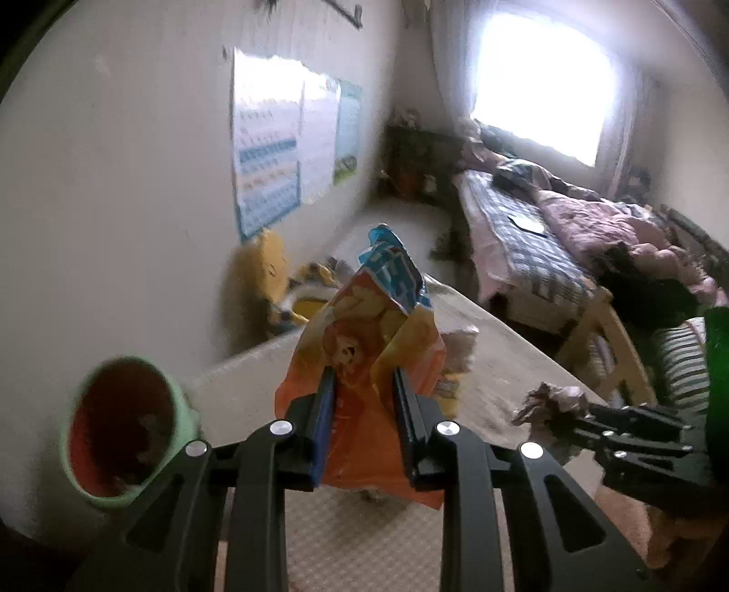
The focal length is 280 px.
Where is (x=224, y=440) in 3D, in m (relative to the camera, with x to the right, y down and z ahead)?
(-0.174, 0.164, 0.285)

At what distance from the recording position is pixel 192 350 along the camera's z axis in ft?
2.111

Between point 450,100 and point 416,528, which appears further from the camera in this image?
point 450,100

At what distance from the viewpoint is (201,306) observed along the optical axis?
2.140ft

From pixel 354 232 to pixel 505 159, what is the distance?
1410mm

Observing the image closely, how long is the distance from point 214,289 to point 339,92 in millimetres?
1083

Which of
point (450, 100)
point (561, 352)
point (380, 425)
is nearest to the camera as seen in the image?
point (380, 425)

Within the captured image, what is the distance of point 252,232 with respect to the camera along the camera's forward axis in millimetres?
808

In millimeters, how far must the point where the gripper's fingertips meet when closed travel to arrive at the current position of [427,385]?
32

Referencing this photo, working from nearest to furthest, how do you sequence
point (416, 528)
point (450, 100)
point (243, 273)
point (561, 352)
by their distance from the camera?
point (416, 528), point (561, 352), point (243, 273), point (450, 100)

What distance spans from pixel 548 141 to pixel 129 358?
322.1cm

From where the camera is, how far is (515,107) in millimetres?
1889

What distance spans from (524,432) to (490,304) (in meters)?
0.422

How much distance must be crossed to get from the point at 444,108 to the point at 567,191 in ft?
4.862

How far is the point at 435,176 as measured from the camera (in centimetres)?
235.6

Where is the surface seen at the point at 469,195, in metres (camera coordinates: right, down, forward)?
(0.585, -0.635, 1.425)

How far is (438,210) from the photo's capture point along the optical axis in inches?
93.79

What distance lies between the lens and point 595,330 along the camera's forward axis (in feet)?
1.783

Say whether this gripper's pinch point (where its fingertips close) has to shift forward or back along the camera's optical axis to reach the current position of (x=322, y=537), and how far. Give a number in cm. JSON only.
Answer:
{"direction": "forward", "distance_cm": 8.4}

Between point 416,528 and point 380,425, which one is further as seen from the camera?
point 416,528

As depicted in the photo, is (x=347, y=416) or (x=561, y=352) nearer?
(x=347, y=416)

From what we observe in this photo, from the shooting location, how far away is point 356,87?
1205 mm

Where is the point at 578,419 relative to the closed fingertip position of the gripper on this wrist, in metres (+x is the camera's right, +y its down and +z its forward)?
(0.139, 0.039, 0.002)

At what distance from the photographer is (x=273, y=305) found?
0.883 meters

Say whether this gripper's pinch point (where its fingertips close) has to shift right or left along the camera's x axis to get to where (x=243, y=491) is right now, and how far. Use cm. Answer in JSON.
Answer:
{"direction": "left", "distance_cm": 2.9}

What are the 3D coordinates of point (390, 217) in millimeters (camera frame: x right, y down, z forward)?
(187, -695, 2084)

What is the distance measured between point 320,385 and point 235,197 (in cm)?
74.3
